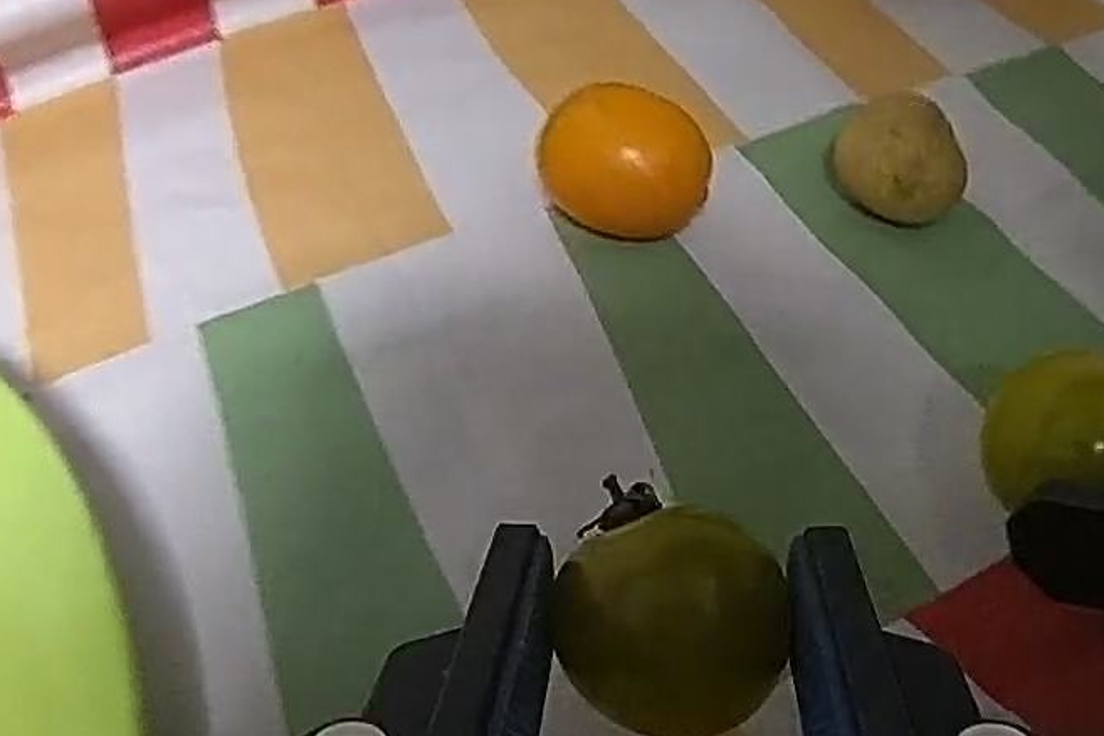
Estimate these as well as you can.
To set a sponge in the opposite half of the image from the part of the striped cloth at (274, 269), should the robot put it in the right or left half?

right

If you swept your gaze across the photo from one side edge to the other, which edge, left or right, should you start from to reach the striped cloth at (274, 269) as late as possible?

right

